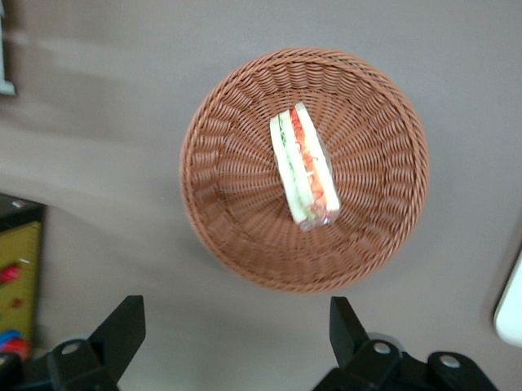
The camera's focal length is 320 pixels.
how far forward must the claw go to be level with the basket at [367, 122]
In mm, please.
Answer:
251 millimeters more.
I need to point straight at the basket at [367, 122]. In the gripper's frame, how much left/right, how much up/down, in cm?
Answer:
Go 14.4 centimeters right and 10.9 centimeters up.
